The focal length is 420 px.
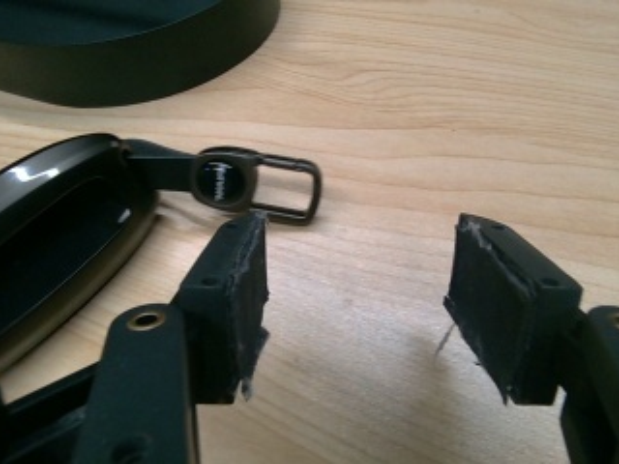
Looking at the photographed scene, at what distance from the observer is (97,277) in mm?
132

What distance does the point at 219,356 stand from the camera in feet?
0.240

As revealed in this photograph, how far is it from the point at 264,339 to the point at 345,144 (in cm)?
8.4

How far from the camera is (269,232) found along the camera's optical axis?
0.475ft

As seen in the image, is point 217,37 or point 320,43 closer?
point 217,37

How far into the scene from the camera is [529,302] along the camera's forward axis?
2.71 inches

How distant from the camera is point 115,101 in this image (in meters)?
0.187

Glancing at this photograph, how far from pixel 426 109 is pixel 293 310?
4.13 inches

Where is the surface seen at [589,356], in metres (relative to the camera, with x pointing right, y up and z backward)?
(0.043, -0.019, -0.062)

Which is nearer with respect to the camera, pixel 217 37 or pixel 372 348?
pixel 372 348

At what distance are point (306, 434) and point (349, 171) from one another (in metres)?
0.092

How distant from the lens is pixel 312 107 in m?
0.180

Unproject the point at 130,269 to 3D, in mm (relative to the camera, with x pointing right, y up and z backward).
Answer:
(-58, -12, -140)

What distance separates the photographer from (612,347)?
5.8cm

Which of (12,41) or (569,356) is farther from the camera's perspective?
(12,41)

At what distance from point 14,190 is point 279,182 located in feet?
0.264

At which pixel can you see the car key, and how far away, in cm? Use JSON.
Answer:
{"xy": [22, 256], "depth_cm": 11.9}

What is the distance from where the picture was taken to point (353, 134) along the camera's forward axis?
17.0cm
